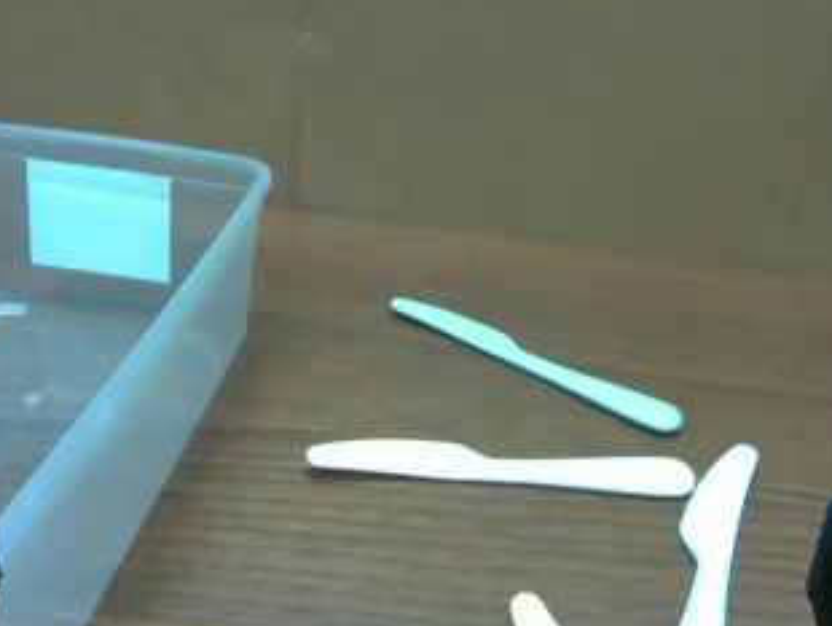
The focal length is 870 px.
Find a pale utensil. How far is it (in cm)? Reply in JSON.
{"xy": [382, 455], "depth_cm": 39.8}
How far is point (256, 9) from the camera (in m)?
0.595
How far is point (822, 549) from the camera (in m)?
0.094
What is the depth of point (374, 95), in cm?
61.2
